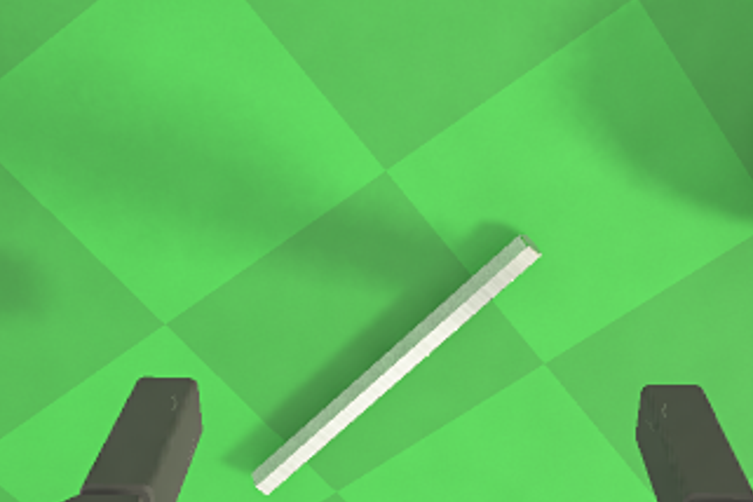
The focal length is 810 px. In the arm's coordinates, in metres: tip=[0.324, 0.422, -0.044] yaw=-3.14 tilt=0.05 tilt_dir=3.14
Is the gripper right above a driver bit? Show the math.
Driver bit: at (397, 362)
Going straight down, the gripper lands at: (414, 346)
Gap right in the picture: about -0.004 m
Gap up in the picture: about -0.003 m
Picture right, in the arm's axes = (cos(yaw), sin(yaw)) = (cos(-3.14), sin(-3.14)) = (-1.000, -0.002)
Picture up, in the arm's axes = (-sin(yaw), cos(yaw)) = (0.002, -1.000)
Move = gap right * picture right + gap up * picture up = -0.004 * (-1.000, -0.002) + (-0.003) * (0.002, -1.000) = (0.004, 0.003) m
Goal = tip + move = (0.324, 0.422) + (0.004, 0.003) = (0.328, 0.425) m
Distance to move = sqrt(0.004^2 + 0.003^2) = 0.005 m
Lined up (within 0.02 m)? 0.005 < 0.02, so yes
